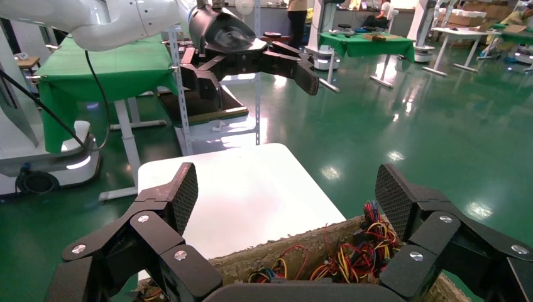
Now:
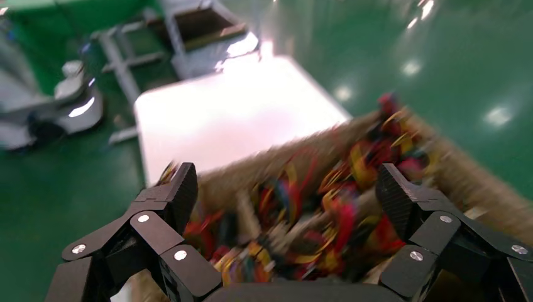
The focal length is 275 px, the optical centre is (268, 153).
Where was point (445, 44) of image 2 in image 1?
[424, 141]
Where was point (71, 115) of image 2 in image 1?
[66, 169]
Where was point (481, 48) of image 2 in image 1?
[455, 148]
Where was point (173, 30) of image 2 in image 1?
[182, 104]
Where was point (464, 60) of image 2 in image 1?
[441, 157]
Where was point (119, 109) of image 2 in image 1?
[113, 168]
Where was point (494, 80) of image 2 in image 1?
[469, 179]
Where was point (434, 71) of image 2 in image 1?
[414, 164]
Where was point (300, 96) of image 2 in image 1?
[293, 182]
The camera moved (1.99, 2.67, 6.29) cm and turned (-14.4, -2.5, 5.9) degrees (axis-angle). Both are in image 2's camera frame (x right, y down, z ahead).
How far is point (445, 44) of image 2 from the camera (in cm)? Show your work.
In image 1: (424, 141)
Lens distortion: small
With the camera's turn undone = (424, 141) rotated by (14.4, 2.5, -5.9) degrees = (443, 50)
Parallax in y = 50 - 44 = 6 px, too small to triangulate
Depth ≈ 212.3 cm
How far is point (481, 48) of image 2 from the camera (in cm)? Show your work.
In image 1: (455, 148)
Lens distortion: small
With the camera's turn undone = (455, 148) rotated by (14.4, 2.5, -5.9) degrees = (477, 54)
Parallax in y = 54 - 48 = 6 px, too small to triangulate
Depth ≈ 205.6 cm
